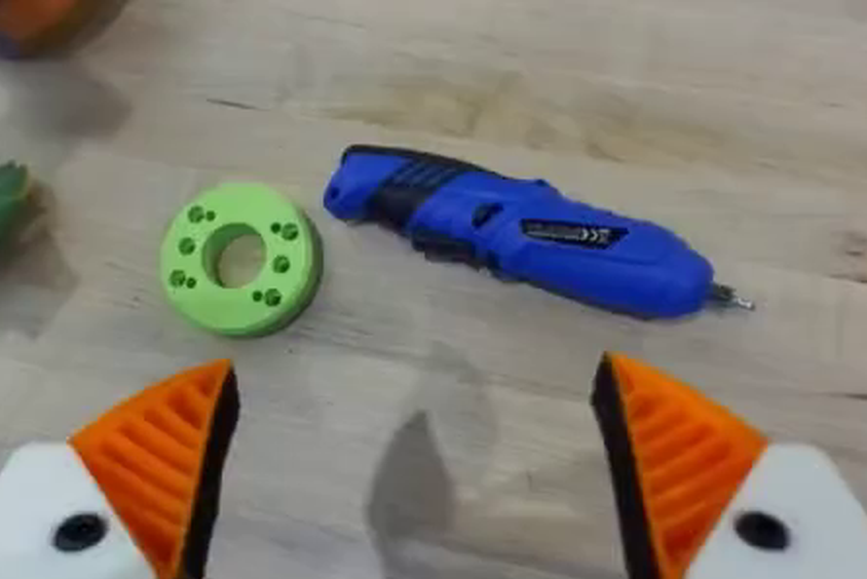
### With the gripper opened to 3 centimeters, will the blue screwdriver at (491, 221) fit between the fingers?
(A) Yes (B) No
B

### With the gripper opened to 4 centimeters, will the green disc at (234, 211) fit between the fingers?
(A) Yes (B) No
B

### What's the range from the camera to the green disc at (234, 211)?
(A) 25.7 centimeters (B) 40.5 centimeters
B

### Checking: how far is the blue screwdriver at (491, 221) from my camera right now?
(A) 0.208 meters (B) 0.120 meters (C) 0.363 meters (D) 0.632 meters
C

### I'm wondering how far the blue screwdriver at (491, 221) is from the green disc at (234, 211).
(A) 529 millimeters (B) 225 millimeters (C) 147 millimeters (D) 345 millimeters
C

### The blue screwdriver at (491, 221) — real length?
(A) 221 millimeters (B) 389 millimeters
A

